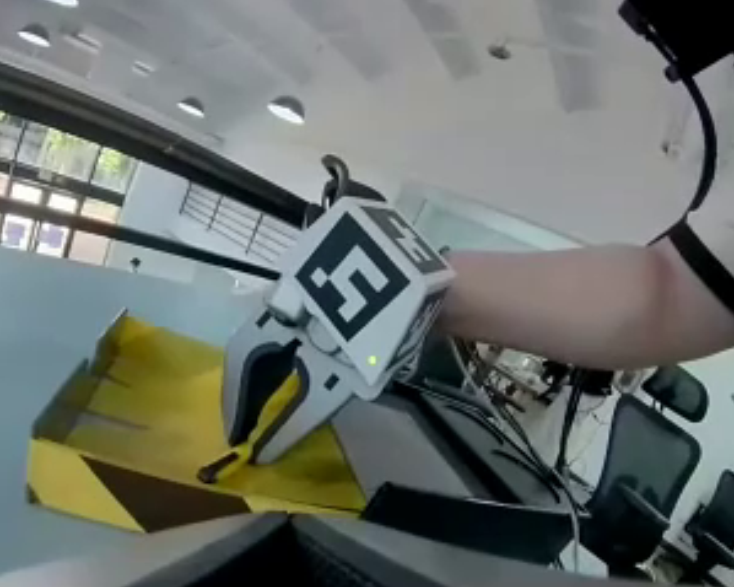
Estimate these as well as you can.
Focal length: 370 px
Q1. Does the spot at (x=614, y=232) lie farther from the camera than the box at (x=114, y=431)?
A1. Yes

Q2. Please compare the spot at (x=217, y=467) and the spot at (x=160, y=480) and say which is nearer to the camera.
A2. The spot at (x=160, y=480)

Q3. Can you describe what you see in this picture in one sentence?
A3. A person's arm reaches in from the right to a gripper topped with a cube of black-and-white markers, which is over a yellow tray in a bright room with office chairs, cables and ceiling lamps.

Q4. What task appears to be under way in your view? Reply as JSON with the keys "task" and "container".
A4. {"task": "using a hand-held gripper to pick up or put down a yellow and dark object", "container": "shallow yellow tray with a dark stripe on its side"}

Q5. For the spot at (x=617, y=180) and the spot at (x=457, y=192), whose distance to the camera is larger?
A5. The spot at (x=457, y=192)

